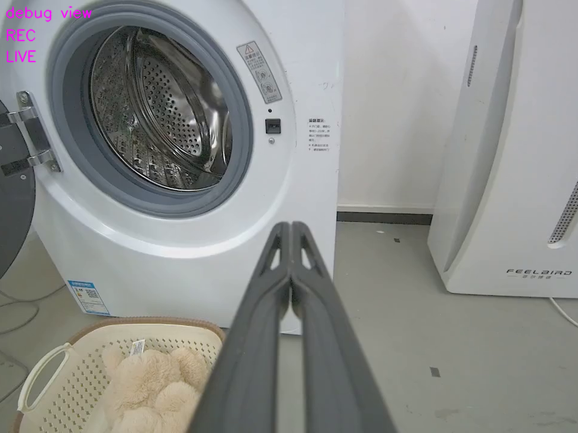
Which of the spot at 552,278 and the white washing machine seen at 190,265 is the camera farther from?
the spot at 552,278
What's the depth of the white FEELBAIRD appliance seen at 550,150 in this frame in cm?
about 51.7 cm
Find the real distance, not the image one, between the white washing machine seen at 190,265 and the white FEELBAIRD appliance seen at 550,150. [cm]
about 69.4 cm
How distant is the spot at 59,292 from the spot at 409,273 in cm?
about 99.8 cm
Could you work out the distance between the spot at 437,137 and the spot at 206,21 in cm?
about 73.9 cm
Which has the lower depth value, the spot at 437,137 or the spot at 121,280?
the spot at 121,280
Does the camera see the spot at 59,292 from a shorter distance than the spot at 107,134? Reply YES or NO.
NO
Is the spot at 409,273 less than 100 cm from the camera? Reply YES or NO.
YES
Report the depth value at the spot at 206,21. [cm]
about 37.1 cm
